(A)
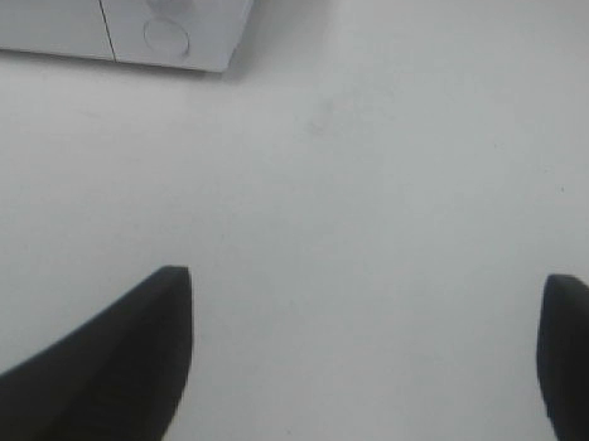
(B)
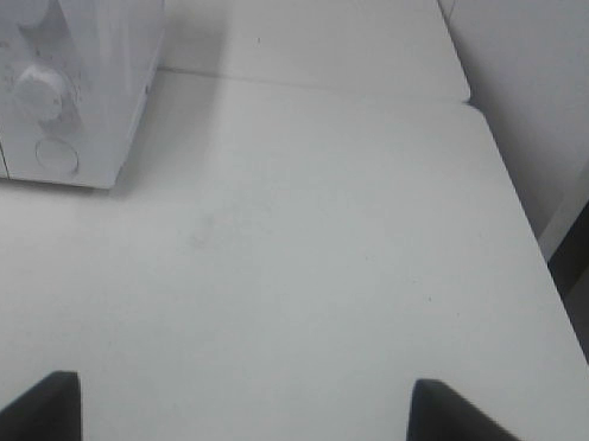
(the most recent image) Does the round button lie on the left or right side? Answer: left
